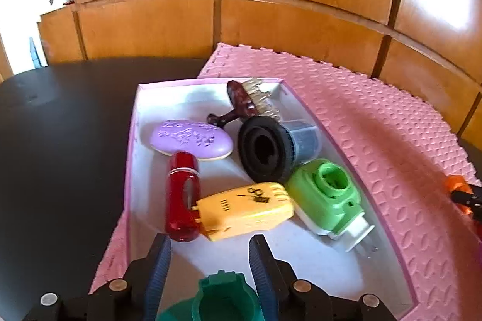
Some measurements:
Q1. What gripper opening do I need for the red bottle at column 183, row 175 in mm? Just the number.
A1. 23

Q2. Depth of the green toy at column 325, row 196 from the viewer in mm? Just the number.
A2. 154

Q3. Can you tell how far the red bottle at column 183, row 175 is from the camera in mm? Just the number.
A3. 177

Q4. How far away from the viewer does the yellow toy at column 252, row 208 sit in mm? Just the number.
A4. 152

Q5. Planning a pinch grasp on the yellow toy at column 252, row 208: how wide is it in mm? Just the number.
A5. 32

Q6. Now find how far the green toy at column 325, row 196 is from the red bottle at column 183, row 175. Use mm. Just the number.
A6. 105

